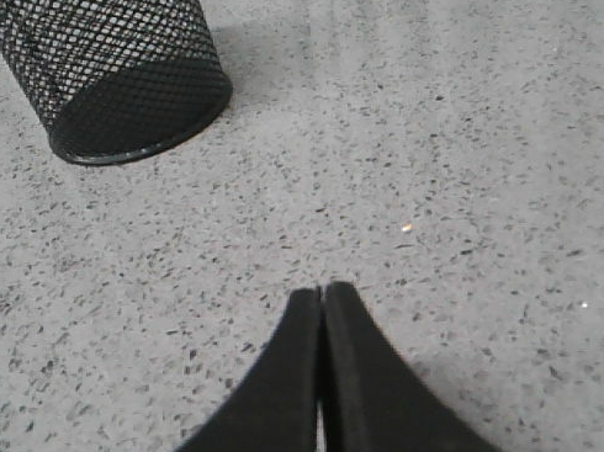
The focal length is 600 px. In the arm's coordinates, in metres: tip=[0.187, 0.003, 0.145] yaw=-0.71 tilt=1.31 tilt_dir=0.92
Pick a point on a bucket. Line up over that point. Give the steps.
Bucket: at (94, 25)
Spot straight below the gripper: (363, 428)
Gap right in the picture ≈ -0.078 m
Gap up in the picture ≈ 0.134 m
Picture right, in the arm's axes = (cos(yaw), sin(yaw)) = (cos(-0.71), sin(-0.71)) = (0.758, -0.652)
Picture up, in the arm's axes = (-sin(yaw), cos(yaw)) = (0.652, 0.758)
Move = gap right · picture right + gap up · picture up = -0.078 · (0.758, -0.652) + 0.134 · (0.652, 0.758) = (0.028, 0.152) m
Goal = tip + move = (0.187, 0.003) + (0.028, 0.152) = (0.215, 0.155) m
Distance to move = √(0.028² + 0.152²) = 0.155 m
Already lined up (within 0.02 m)? 0.155 ≥ 0.02, so no
